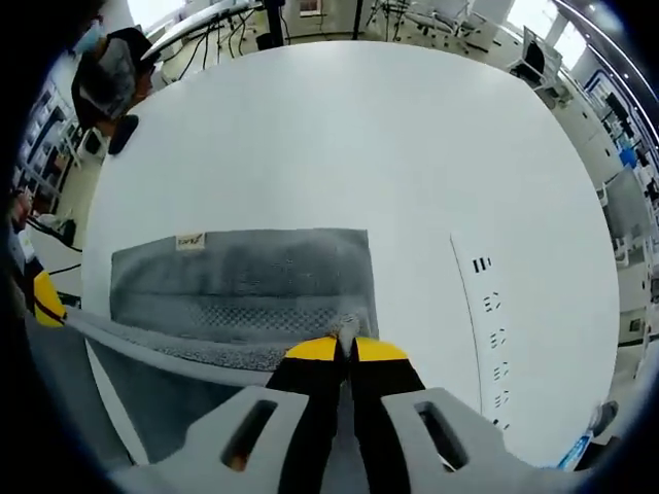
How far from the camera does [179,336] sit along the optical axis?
0.149 meters

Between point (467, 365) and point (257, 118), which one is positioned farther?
point (257, 118)

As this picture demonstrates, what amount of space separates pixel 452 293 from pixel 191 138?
36.6 cm

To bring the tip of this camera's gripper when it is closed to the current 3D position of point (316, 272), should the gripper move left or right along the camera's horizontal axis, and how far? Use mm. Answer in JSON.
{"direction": "left", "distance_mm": 29}

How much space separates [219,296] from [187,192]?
127 mm

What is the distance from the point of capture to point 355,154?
0.715 ft

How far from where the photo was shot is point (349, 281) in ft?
0.583

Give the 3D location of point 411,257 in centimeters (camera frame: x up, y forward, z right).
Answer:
(-1.7, 18.7, 6.6)

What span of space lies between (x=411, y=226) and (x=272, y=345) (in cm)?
16.0

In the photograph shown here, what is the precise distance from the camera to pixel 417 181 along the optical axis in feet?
0.691

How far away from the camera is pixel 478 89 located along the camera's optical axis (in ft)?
0.950

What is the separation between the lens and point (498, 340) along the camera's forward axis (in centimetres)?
16.3

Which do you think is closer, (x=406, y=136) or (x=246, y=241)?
(x=246, y=241)

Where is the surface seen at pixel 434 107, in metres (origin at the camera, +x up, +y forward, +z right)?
(0.192, 0.252, 0.140)

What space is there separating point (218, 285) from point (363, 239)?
5.39 inches

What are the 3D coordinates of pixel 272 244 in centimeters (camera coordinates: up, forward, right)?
(-0.5, 18.5, -5.8)

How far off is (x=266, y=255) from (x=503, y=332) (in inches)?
9.96

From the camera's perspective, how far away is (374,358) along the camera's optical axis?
0.284ft

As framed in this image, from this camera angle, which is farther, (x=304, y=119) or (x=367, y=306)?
(x=304, y=119)

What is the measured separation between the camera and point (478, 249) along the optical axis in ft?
0.626

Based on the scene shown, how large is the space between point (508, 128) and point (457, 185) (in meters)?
0.222

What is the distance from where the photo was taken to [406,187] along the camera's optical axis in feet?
0.682

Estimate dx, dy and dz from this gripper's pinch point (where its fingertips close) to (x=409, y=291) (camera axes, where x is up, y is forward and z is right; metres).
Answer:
(0.010, 0.051, 0.051)

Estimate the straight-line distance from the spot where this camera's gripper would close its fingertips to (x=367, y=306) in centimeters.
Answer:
4.7

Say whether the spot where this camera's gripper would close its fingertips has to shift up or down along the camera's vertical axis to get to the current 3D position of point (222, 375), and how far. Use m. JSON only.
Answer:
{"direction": "down", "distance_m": 0.062}
